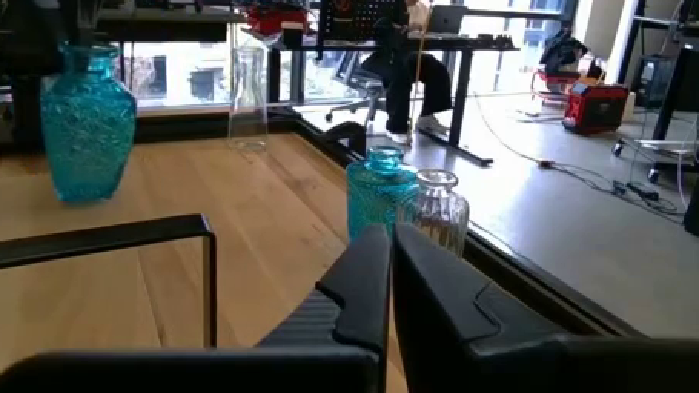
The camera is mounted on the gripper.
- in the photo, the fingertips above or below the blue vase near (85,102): Below
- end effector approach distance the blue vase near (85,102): 29.6 cm
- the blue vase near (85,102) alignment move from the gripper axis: Left by 22.0 cm, down by 4.1 cm
